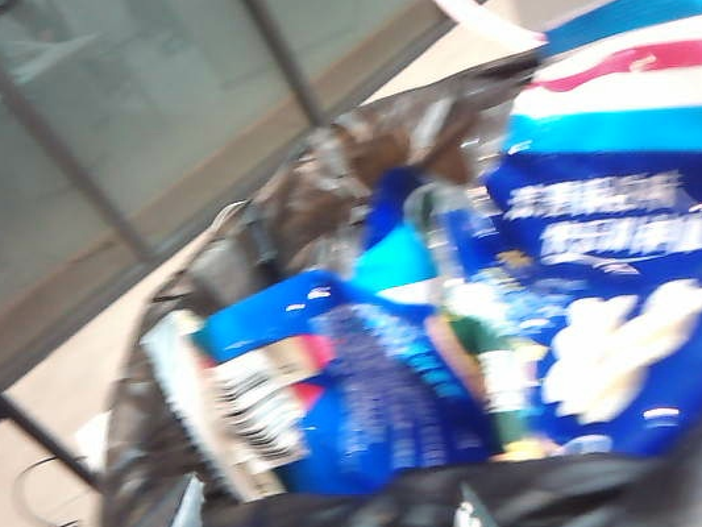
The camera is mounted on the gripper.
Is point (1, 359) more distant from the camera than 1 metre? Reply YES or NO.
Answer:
YES.
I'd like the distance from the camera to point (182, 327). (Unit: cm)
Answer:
About 19.2 centimetres.
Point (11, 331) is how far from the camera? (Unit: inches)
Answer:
About 97.3 inches.
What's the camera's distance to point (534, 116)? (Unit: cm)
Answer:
About 16.7 centimetres.
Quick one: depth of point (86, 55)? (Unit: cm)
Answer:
About 240.1 centimetres.
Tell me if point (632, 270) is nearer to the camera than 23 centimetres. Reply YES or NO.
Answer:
YES.
